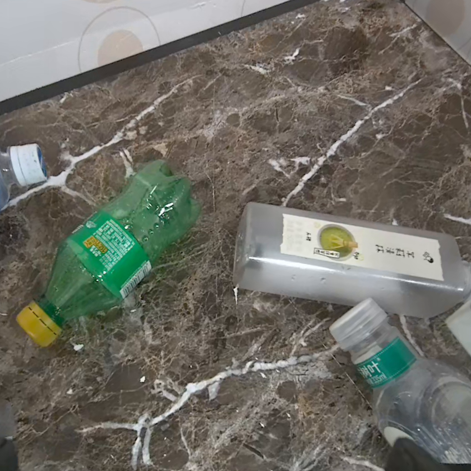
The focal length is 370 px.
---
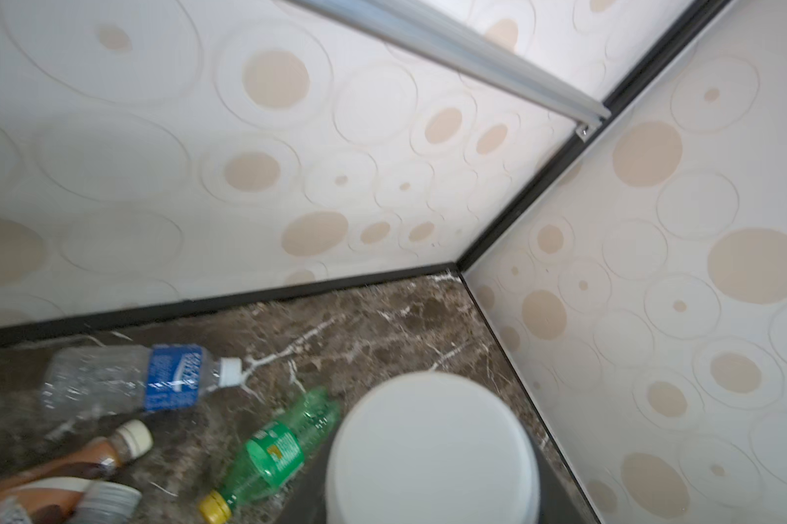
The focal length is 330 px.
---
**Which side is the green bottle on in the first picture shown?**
left

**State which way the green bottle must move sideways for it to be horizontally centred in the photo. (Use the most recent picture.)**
right

